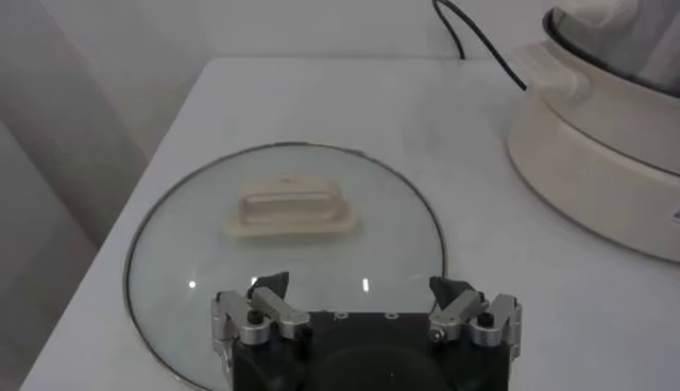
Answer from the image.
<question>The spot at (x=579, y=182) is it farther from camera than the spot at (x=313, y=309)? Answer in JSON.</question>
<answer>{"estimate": true}</answer>
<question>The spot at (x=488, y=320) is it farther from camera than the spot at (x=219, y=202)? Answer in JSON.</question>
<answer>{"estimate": false}</answer>
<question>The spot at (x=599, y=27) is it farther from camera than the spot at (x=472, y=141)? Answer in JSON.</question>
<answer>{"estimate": false}</answer>
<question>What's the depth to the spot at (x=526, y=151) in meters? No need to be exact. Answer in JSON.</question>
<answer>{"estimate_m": 0.40}</answer>
